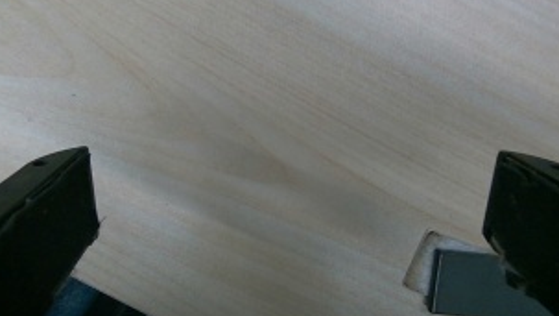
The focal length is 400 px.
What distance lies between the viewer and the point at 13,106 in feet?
0.41

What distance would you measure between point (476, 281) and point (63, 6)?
0.531 ft

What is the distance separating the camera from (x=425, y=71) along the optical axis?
0.13m

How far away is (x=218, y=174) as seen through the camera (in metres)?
0.13

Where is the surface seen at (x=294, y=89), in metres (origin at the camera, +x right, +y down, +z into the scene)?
(0.004, -0.022, 0.128)

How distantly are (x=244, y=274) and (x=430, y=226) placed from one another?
0.06m

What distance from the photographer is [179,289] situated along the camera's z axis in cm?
13.6

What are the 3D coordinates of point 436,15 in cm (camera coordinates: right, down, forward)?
(4.9, -4.4, 12.6)

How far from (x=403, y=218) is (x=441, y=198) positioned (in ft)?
0.05

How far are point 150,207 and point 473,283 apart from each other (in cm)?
11.0

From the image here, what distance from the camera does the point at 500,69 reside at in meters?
0.13

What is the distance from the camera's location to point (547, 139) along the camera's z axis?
13.2cm

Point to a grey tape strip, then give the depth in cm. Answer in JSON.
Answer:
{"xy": [471, 283], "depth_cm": 13.9}

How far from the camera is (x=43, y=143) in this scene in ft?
0.41

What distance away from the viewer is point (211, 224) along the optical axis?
133mm
